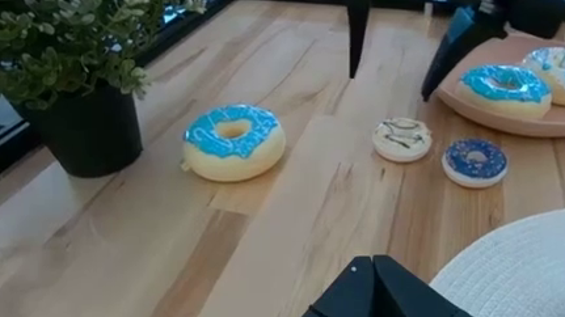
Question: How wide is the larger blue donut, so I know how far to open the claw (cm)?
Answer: ~7.7 centimeters

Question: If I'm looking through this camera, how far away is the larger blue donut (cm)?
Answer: ~32.4 centimeters

